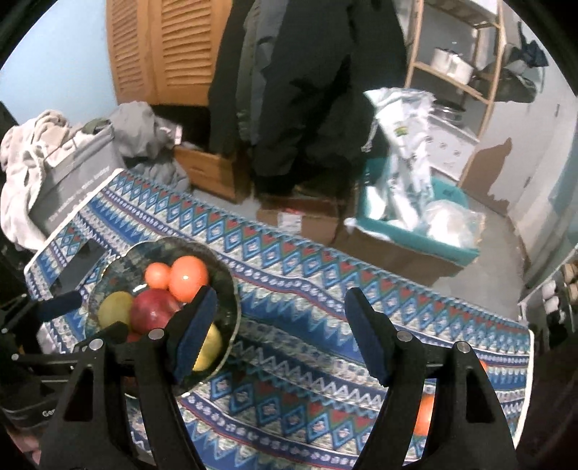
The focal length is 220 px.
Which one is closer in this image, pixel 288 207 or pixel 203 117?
pixel 288 207

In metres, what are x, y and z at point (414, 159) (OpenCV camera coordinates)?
(0.360, -0.196, 0.491)

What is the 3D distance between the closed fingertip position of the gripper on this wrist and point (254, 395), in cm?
16.9

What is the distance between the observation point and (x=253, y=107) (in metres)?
0.486

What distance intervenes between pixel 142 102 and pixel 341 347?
1004mm

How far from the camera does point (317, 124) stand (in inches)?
21.16

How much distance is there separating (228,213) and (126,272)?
216 mm

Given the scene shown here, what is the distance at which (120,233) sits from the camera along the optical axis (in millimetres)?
376

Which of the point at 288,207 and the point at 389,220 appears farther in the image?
the point at 288,207

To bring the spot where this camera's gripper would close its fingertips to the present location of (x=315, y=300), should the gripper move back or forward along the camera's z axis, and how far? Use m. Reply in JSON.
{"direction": "forward", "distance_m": 0.161}

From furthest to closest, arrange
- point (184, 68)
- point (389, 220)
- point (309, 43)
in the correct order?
point (184, 68)
point (389, 220)
point (309, 43)

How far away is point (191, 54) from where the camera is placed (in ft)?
1.665

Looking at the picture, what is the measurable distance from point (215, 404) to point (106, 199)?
0.505 m

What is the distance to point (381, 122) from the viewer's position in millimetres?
385

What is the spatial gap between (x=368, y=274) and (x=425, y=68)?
632 millimetres

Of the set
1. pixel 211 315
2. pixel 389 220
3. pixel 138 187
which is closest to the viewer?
pixel 211 315

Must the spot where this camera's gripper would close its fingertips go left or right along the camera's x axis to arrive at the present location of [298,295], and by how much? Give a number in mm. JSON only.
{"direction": "right", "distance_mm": 25}

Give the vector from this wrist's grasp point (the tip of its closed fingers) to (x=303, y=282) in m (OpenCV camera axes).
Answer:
(0.032, 0.029, 0.170)

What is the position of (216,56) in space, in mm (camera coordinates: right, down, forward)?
(-187, -529, 491)

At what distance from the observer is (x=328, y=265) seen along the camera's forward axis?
32.8 cm

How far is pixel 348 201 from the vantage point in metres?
0.662

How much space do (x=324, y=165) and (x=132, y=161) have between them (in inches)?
27.84

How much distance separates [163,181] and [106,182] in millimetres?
373

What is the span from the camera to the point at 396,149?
16.36 inches

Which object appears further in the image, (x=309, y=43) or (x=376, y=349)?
(x=309, y=43)

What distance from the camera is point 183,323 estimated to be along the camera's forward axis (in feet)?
0.264

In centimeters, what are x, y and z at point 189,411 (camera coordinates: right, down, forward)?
(-11.1, 22.0, 19.3)
